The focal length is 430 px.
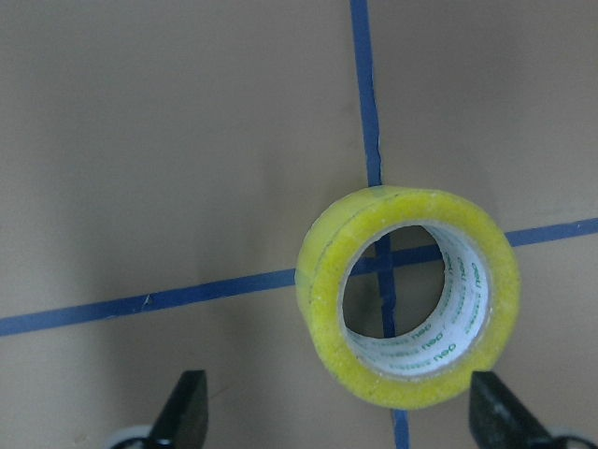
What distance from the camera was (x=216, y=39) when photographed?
23.4 cm

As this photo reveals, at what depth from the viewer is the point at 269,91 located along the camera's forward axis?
24.1 cm

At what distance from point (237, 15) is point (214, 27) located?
0.014 metres

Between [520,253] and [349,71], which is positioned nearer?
[349,71]

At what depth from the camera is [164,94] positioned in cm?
23.4

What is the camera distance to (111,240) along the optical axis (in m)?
0.239

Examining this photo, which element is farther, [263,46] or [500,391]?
[263,46]

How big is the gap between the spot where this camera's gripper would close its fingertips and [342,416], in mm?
129

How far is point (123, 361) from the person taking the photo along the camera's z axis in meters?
0.248

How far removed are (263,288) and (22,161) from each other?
0.146 meters

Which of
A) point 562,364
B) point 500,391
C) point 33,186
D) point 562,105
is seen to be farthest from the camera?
point 562,364

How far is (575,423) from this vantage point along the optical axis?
0.297m

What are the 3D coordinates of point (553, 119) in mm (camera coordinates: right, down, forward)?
(154, -64, 266)

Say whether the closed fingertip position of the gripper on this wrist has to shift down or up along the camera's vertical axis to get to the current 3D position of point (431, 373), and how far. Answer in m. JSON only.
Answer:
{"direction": "down", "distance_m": 0.020}

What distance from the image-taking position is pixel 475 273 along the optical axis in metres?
0.233

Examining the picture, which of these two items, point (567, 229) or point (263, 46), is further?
point (567, 229)

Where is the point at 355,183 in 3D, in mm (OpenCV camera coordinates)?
(31, -23, 254)

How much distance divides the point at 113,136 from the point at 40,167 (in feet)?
0.137

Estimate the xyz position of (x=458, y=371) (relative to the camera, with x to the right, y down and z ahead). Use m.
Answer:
(0.081, 0.077, 0.226)

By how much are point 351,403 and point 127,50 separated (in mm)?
243

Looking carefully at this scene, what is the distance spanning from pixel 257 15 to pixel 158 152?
0.092m

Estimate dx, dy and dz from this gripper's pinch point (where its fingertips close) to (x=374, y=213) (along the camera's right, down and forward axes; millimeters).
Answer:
(22, -63, 44)

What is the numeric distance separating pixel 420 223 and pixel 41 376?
0.736 feet

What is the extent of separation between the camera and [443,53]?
0.251 metres

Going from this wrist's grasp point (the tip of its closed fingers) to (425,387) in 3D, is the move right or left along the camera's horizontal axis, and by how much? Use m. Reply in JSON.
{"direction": "right", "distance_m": 0.051}

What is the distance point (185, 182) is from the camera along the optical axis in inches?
9.48

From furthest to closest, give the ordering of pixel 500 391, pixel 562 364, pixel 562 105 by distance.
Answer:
pixel 562 364, pixel 562 105, pixel 500 391
